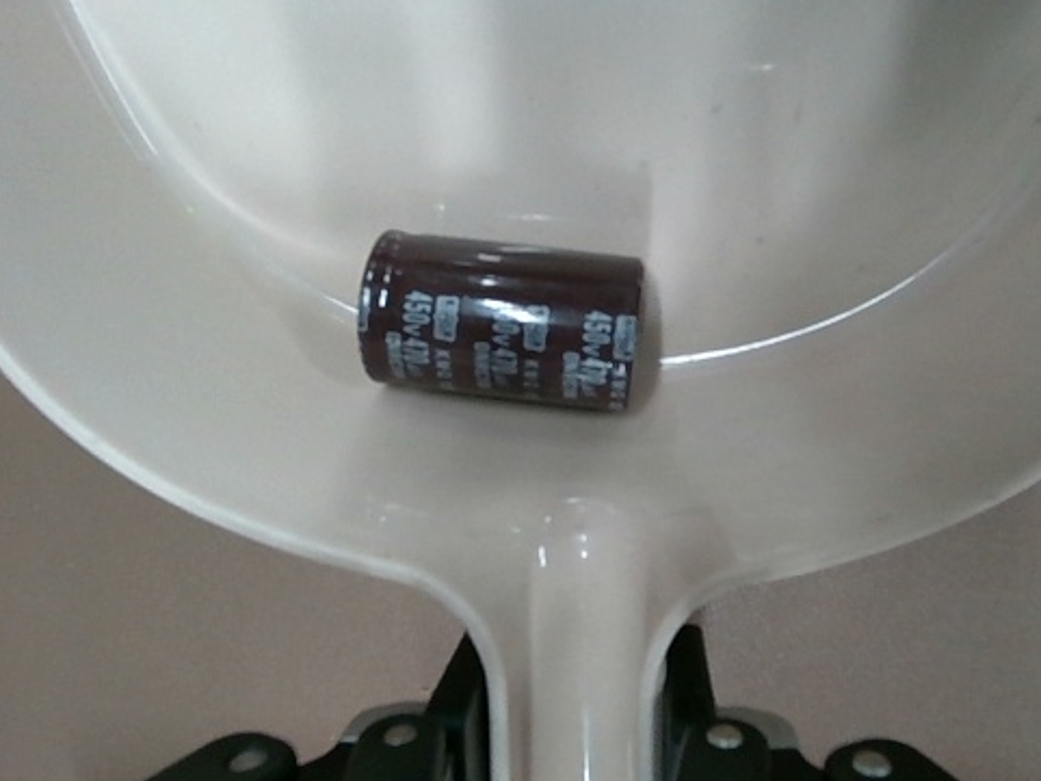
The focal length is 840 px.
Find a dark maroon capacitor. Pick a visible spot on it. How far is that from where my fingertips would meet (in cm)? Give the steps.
Where the fingertips would meet: at (581, 702), depth ~ 16.4 cm
Dark maroon capacitor: at (466, 316), depth ~ 16.5 cm
Ahead = object depth - fingertip depth = 16.5 - 16.4 = 0.1 cm
Right of the fingertips ~ -2.3 cm
Down from the fingertips ~ -7.6 cm
Distance = sqrt(ahead**2 + right**2 + down**2) = sqrt(0.1**2 + (-2.3)**2 + (-7.6)**2) = 7.9 cm
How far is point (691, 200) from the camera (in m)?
0.17
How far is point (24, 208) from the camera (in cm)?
14.2
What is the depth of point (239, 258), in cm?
17.5
